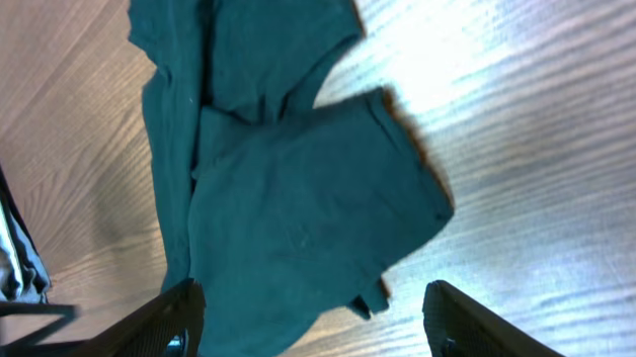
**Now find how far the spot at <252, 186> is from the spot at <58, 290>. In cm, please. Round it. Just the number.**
46

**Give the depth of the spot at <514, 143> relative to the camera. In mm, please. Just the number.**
208

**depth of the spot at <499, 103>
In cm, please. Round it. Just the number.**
21

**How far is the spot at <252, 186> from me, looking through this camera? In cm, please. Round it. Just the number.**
29

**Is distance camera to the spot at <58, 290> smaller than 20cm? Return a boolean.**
False

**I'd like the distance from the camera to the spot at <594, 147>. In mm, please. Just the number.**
192

